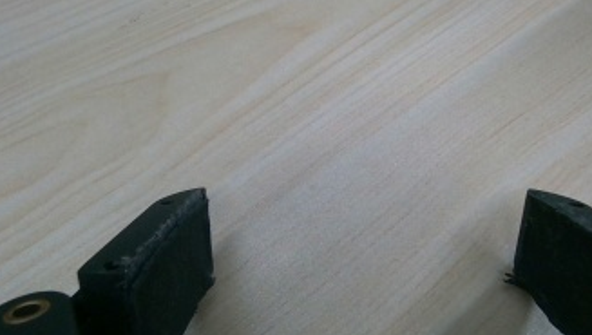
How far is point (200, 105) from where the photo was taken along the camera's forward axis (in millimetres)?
133

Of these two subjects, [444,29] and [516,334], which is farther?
[444,29]

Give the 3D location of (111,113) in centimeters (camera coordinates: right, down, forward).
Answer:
(-6.0, -1.8, 13.4)

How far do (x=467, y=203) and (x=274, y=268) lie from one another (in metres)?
0.057

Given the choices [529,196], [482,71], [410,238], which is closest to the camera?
[529,196]

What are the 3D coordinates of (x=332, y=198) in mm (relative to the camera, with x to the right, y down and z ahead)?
(11, 9, 112)

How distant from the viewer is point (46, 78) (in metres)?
0.144

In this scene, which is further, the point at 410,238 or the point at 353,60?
the point at 353,60

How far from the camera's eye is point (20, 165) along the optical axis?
0.125m

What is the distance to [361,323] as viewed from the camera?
0.094 metres

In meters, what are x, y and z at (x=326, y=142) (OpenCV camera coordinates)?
(0.010, -0.008, 0.122)

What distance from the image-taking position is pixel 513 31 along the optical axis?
0.142 m

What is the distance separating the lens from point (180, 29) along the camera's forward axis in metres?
0.153

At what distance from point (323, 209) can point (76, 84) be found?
97mm

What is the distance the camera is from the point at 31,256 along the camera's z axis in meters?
0.110

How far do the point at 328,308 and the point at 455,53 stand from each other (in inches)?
3.93

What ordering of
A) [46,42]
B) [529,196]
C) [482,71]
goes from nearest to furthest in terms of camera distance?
1. [529,196]
2. [482,71]
3. [46,42]

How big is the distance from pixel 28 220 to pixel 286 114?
0.263ft

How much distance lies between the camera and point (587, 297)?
0.216 feet

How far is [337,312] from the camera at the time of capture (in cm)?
9.5

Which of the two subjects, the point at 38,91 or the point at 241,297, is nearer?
the point at 241,297

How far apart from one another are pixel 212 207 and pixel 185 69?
55 millimetres

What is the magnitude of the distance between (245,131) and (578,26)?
0.430 ft
